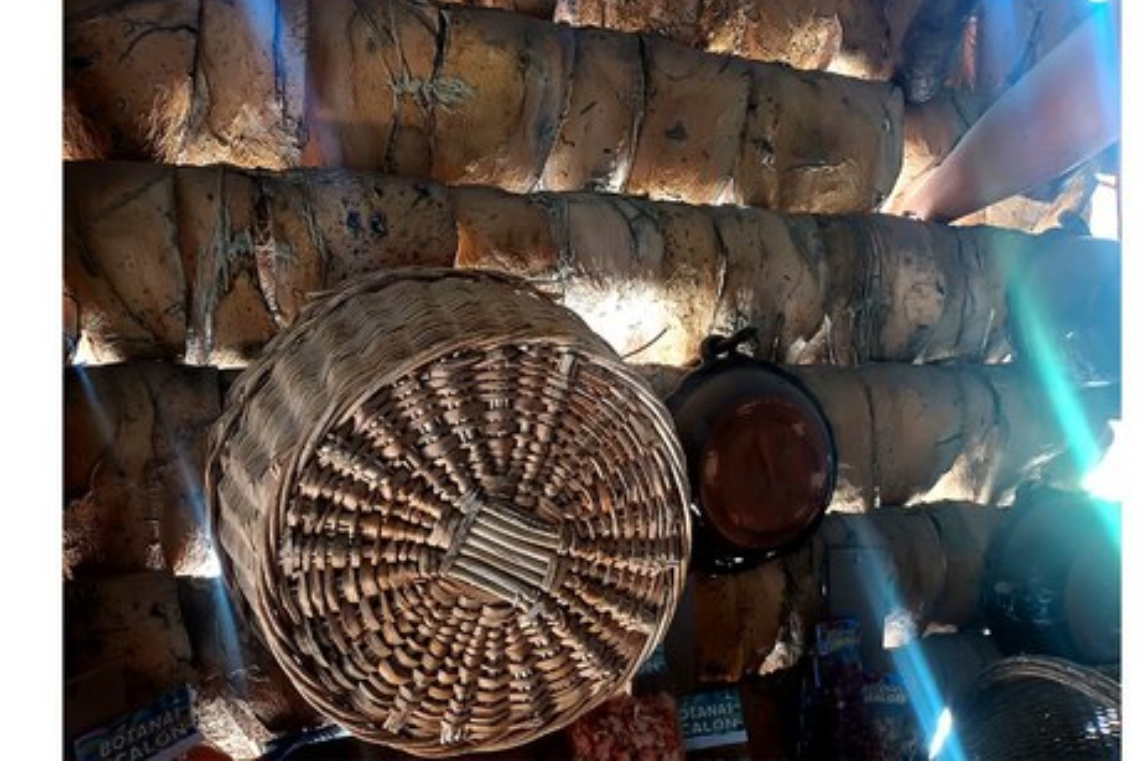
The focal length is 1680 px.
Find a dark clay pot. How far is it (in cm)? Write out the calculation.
Position in the image: (751, 457)
Edge pixels: (736, 333), (761, 561)
Apparent size = √((761 − 736)² + (561 − 333)²) = 229 px
Physical size ≈ 27.0 cm
Depth = focal length × physical size ÷ apparent size = 1680 × 27.0 ÷ 229 = 198.1 cm
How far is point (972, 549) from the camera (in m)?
2.336
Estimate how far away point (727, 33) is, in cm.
221.2
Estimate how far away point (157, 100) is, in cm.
176.1
